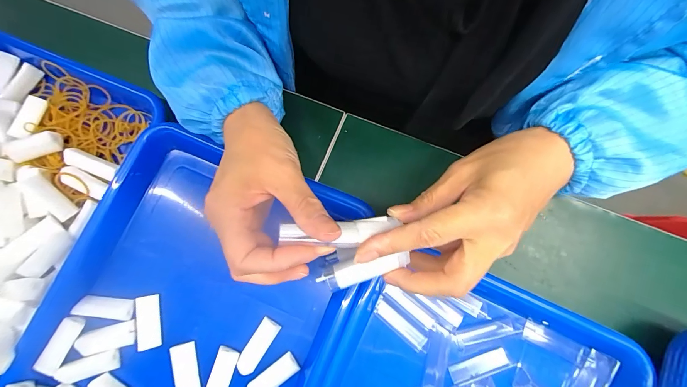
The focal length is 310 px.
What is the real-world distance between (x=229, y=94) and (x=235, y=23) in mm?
60

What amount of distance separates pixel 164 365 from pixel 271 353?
95 millimetres

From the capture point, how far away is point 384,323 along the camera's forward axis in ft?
0.94

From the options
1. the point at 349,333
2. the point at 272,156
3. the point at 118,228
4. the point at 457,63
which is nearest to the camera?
the point at 457,63

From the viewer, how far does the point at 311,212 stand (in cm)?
19.6

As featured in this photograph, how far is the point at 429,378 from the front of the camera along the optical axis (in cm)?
27.3

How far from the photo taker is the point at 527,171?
0.635 feet

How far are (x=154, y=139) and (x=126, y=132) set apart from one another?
0.05 meters

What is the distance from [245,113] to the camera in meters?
0.23

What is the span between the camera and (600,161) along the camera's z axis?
0.676 feet

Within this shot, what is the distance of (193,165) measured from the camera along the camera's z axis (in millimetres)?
311

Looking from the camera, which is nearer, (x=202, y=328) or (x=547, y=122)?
(x=547, y=122)

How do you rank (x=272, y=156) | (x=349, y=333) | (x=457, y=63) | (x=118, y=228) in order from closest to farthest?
(x=457, y=63) → (x=272, y=156) → (x=349, y=333) → (x=118, y=228)

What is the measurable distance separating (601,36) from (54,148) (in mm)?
435

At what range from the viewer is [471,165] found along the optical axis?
209 mm

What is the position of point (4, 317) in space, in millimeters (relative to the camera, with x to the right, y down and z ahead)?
(-296, 108, 267)

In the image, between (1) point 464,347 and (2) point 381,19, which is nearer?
(2) point 381,19

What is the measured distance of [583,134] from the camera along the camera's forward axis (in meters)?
0.20

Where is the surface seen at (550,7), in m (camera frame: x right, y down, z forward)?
(0.095, -0.085, 0.140)

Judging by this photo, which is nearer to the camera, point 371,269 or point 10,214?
point 371,269

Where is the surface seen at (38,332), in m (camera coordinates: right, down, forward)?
(-0.264, 0.120, 0.265)

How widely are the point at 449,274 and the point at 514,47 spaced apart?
13.3 centimetres

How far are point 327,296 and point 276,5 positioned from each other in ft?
0.79
